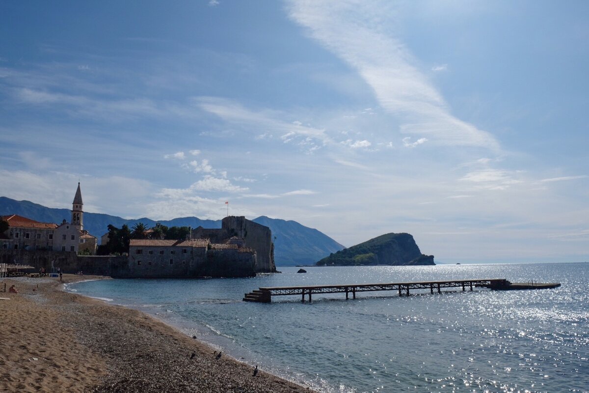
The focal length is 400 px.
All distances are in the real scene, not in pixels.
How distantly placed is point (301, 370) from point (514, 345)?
56.6 ft

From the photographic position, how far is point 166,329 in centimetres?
2927

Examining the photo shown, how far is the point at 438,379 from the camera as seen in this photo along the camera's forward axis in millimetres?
19703

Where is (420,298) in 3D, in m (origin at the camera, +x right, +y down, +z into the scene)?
(19.83, 16.12, 62.94)

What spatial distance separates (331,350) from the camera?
25.3m

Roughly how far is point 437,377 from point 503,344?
11714 mm

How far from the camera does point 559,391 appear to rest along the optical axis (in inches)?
746

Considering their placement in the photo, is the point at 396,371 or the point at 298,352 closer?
the point at 396,371

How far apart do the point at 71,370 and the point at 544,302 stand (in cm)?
6378

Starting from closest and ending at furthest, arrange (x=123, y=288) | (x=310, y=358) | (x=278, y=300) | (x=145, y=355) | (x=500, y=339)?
(x=145, y=355) → (x=310, y=358) → (x=500, y=339) → (x=278, y=300) → (x=123, y=288)

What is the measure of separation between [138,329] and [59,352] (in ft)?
31.1

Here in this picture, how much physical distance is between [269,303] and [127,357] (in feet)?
114

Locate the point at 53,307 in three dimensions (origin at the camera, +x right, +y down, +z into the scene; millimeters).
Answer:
(-21372, 9825, 35469)

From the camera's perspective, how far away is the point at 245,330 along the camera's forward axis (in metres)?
32.6

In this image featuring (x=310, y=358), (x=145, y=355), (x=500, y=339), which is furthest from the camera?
(x=500, y=339)

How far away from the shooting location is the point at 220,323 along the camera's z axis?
35.6m

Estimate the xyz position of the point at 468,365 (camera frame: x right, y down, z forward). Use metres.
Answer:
(9.78, 9.53, 22.52)

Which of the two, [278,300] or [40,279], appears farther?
[40,279]

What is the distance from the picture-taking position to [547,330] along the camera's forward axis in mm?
35469

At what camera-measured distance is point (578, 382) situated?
20375 mm

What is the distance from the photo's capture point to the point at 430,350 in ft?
84.9

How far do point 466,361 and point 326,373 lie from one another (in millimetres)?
8900

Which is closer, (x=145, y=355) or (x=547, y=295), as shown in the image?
(x=145, y=355)
